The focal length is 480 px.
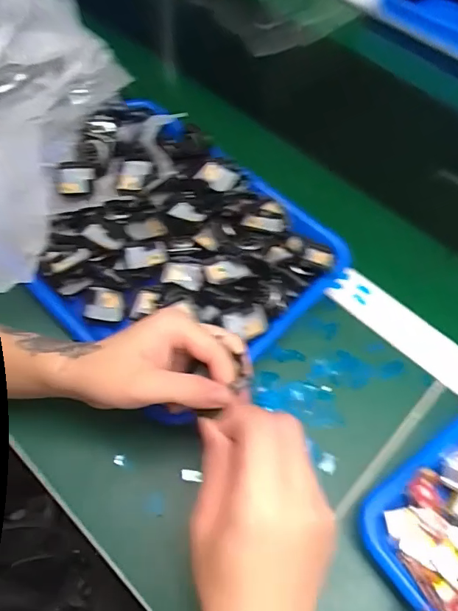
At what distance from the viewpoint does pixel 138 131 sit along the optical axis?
520mm

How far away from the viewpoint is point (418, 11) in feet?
2.331

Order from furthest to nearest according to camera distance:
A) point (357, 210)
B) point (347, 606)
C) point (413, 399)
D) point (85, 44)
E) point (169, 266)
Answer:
1. point (357, 210)
2. point (85, 44)
3. point (169, 266)
4. point (413, 399)
5. point (347, 606)

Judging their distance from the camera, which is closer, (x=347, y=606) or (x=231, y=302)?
(x=347, y=606)

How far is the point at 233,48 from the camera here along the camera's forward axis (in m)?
1.040

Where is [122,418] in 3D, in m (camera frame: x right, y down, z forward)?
(-0.091, 0.097, 0.409)

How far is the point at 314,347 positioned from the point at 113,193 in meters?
0.255

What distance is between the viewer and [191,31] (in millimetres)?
1052

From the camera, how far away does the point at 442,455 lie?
391mm

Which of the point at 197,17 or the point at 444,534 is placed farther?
the point at 197,17

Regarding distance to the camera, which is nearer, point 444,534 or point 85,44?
point 444,534

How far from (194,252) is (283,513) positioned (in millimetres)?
296

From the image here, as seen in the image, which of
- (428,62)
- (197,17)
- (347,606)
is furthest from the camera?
(197,17)

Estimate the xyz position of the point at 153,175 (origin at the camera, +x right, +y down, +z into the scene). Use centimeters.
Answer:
(-7.9, -13.5, 49.7)

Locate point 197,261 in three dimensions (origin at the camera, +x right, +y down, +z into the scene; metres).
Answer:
(-0.031, -0.044, 0.474)

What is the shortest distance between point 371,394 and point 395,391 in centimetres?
2.2

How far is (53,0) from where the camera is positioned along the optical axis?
0.534 meters

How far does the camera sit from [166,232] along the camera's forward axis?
48.3cm

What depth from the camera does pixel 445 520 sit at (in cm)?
36.8

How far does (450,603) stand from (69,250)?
0.434 metres

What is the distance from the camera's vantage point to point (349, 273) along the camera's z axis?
1.588 feet

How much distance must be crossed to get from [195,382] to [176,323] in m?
0.044

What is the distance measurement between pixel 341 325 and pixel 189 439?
0.590 ft
